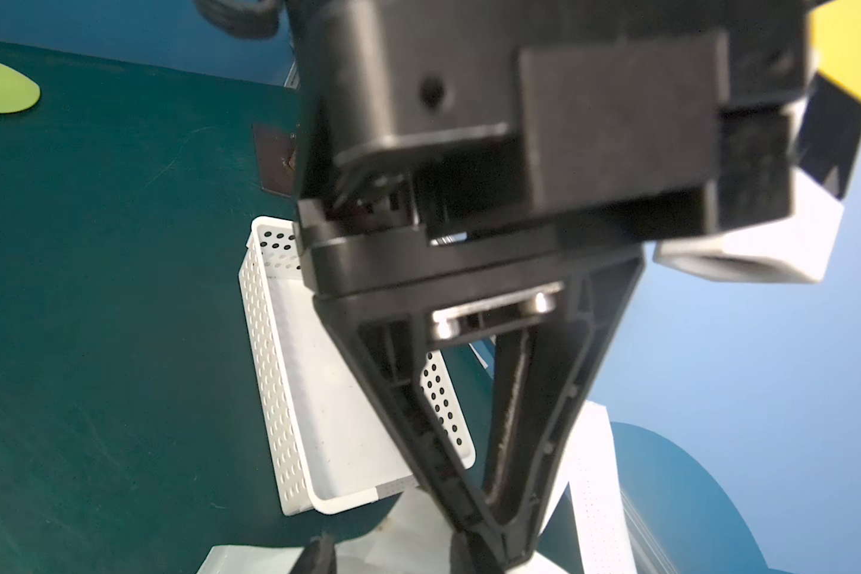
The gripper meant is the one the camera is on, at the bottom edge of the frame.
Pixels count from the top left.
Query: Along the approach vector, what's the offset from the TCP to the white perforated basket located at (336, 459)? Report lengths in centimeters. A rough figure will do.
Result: About 29 cm.
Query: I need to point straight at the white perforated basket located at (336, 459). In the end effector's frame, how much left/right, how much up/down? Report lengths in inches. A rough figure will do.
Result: The alignment correction needed for the white perforated basket located at (336, 459) in the gripper frame is 2 in to the left and 9 in down.
